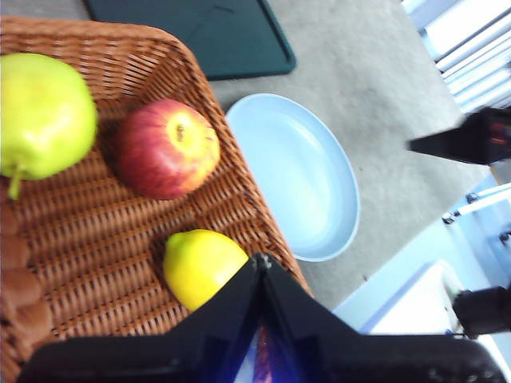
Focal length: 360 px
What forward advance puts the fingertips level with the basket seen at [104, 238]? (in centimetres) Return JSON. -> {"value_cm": 12.5}
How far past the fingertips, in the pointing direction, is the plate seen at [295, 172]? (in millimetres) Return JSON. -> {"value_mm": 304}
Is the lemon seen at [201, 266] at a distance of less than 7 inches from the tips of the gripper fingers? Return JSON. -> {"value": true}
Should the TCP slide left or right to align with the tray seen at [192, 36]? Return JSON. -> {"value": "left"}
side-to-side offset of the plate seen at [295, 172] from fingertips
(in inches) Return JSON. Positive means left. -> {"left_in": -1.6}
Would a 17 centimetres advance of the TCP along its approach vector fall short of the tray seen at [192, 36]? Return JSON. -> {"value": true}
